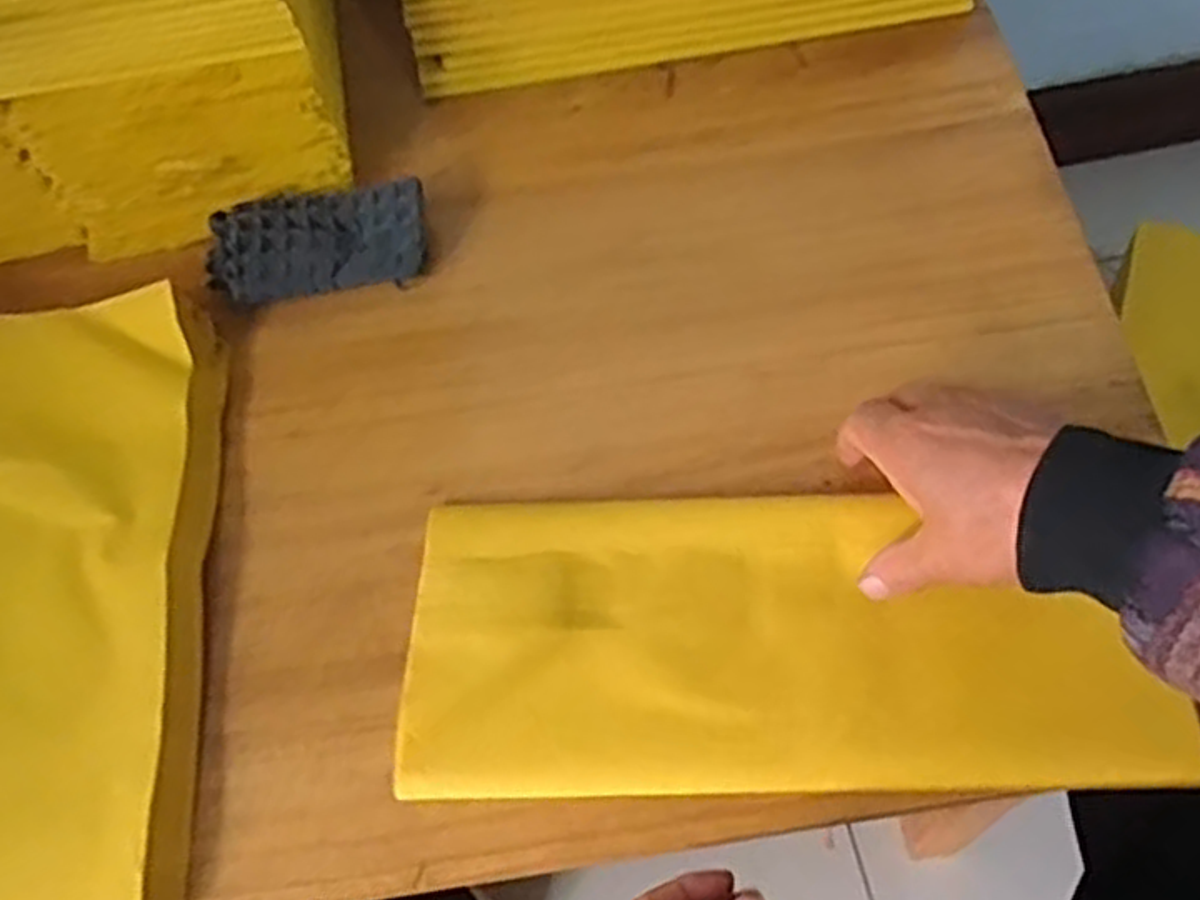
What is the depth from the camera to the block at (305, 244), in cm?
53.2
